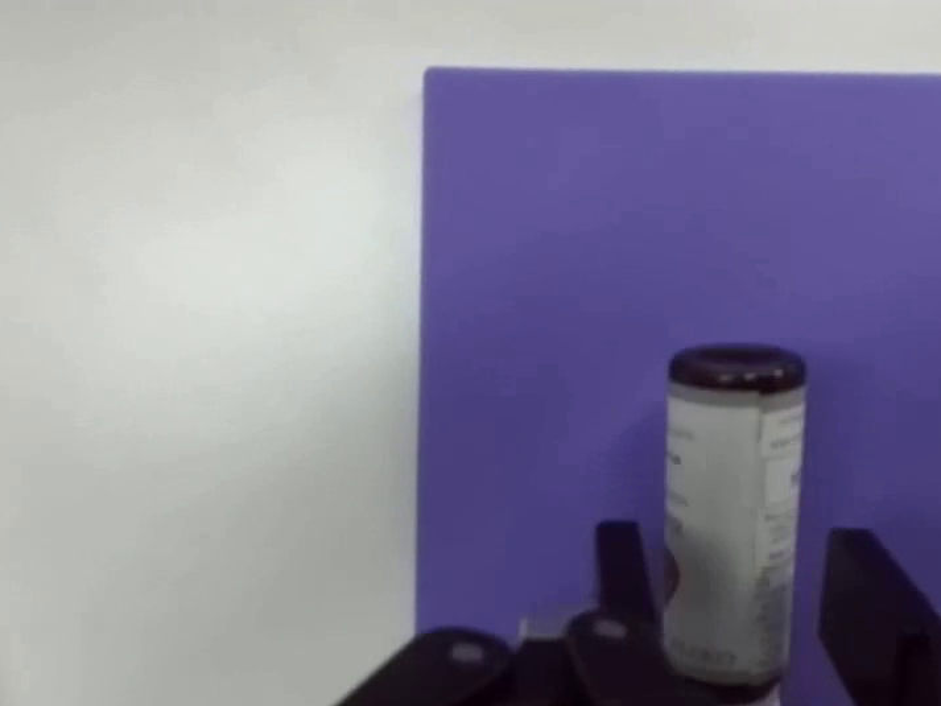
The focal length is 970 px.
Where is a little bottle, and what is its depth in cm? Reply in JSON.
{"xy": [729, 528], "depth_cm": 17.1}
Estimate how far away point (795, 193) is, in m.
0.19
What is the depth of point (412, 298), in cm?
19.8
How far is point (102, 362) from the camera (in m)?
0.20
